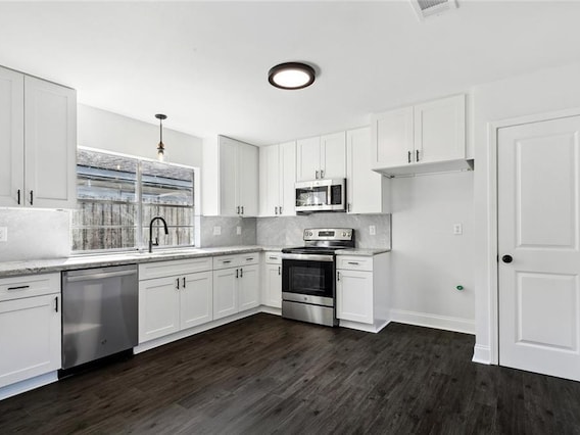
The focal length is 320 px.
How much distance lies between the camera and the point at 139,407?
85.9 inches

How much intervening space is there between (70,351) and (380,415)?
94.8 inches

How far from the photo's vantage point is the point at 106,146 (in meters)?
3.41

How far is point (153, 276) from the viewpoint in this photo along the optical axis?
3221 millimetres

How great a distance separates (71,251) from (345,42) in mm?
3147

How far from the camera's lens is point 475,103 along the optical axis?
9.57 ft

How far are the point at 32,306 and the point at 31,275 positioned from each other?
0.24m

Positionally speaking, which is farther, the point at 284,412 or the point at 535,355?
the point at 535,355

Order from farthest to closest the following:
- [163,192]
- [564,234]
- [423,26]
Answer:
[163,192], [564,234], [423,26]

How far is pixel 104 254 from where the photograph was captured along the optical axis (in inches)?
134

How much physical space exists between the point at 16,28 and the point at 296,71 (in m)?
1.82

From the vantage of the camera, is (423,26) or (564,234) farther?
(564,234)

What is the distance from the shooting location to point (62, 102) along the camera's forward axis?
109 inches

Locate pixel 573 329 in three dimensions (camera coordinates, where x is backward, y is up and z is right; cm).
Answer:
(-254, -87, 220)

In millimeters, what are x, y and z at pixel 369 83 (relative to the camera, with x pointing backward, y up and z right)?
(-2812, 1164, 685)

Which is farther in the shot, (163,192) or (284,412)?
(163,192)

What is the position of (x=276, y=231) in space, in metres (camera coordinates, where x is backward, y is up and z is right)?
(-5.19, -0.22, -0.22)

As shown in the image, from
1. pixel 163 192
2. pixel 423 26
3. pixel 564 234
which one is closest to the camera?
pixel 423 26

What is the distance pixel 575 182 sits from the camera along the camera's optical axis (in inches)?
100.0

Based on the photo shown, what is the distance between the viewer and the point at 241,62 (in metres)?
2.43

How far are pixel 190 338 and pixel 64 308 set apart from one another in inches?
52.9

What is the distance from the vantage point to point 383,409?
2152mm

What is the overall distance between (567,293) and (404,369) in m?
1.40
